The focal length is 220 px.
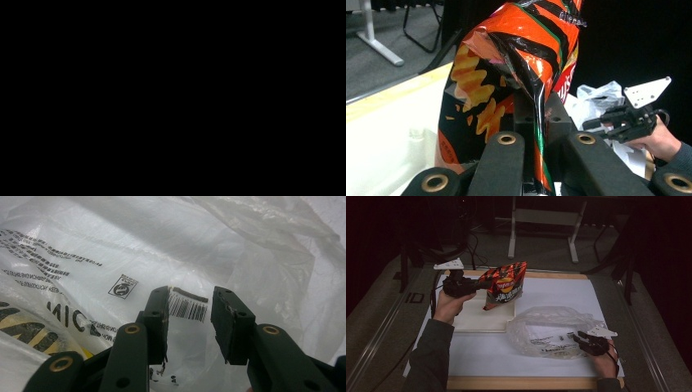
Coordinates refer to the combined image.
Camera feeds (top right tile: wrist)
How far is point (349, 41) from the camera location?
1539 mm

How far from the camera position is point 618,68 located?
4.079ft

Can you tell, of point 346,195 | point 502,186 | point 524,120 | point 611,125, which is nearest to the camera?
point 502,186

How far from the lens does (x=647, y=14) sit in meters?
1.082

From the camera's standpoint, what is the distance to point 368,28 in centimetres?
151.2

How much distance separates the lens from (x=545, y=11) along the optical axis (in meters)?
0.105

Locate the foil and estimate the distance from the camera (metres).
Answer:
(521, 68), 0.086 metres

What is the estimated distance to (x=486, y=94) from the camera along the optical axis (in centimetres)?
11.8

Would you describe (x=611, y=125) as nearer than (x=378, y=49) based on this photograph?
Yes

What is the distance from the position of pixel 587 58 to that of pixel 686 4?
0.494 metres

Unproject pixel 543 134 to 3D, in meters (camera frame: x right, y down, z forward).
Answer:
(0.009, 0.013, 0.081)

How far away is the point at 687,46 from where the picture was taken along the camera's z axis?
1080mm

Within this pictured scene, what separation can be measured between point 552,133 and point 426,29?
2.234 metres

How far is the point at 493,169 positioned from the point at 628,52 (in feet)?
4.265

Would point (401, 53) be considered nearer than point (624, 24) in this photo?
No

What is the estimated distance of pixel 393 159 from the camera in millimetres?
301

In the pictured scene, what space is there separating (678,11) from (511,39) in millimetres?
1260

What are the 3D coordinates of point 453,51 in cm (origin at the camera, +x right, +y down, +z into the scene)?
(-53.0, -37.2, 173.8)
